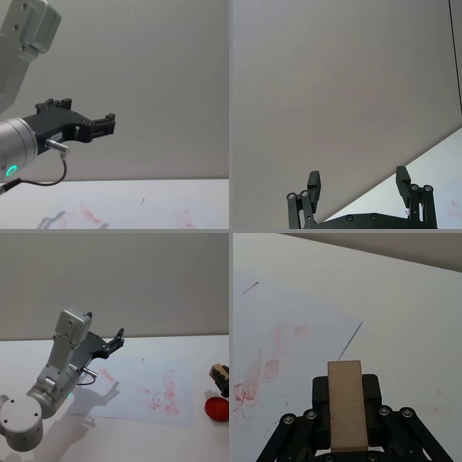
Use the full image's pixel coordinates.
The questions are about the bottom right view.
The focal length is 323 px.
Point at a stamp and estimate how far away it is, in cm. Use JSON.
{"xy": [347, 404], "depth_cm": 14.9}
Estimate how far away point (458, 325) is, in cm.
32.5
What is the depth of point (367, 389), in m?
0.154
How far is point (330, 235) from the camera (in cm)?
41.3
